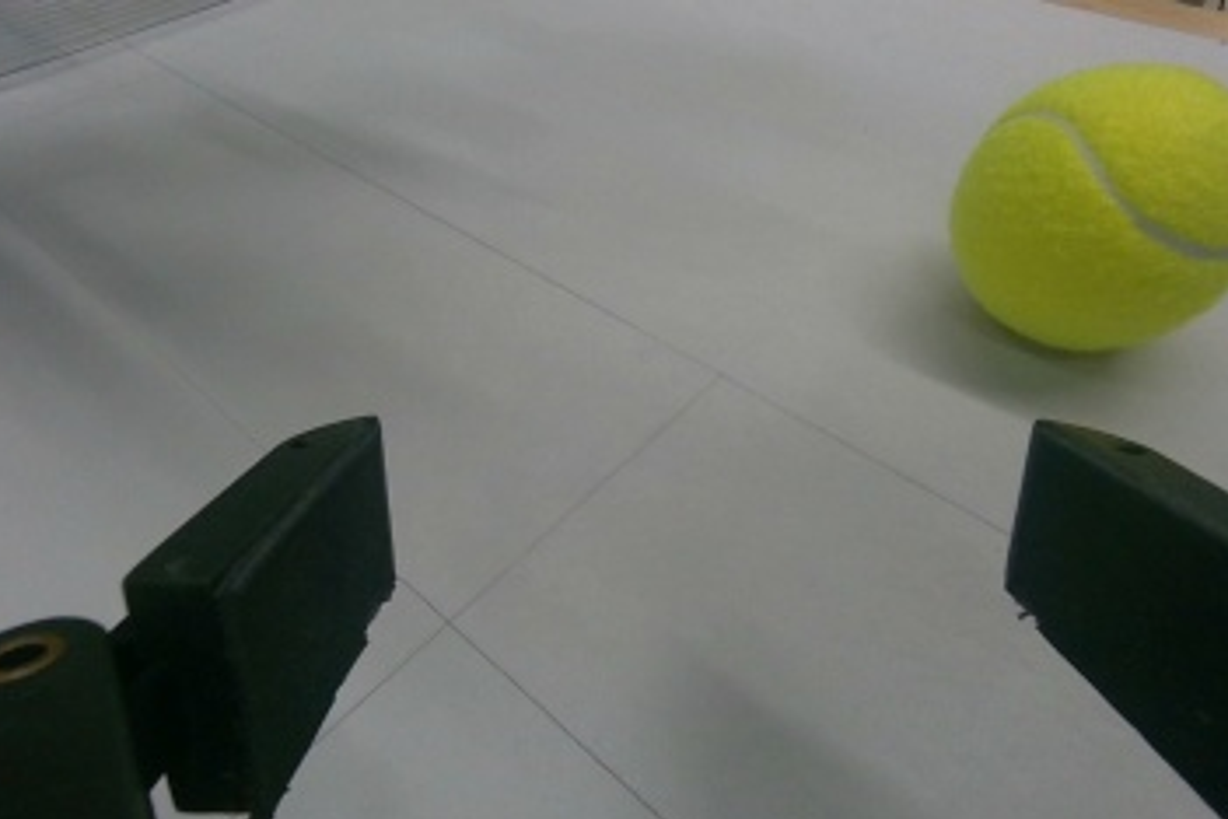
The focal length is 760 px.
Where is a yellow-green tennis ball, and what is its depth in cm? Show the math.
Pixel: (1110, 208)
Edge pixels: (1112, 68), (1112, 348)
Span in pixels = 348 − 68 = 280 px
True span ≈ 6.3 cm
Depth = focal length × true span / span in pixels = 760 × 6.3 / 280 = 17.1 cm
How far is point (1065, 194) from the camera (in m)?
0.164
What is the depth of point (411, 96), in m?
0.313
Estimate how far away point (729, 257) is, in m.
0.235
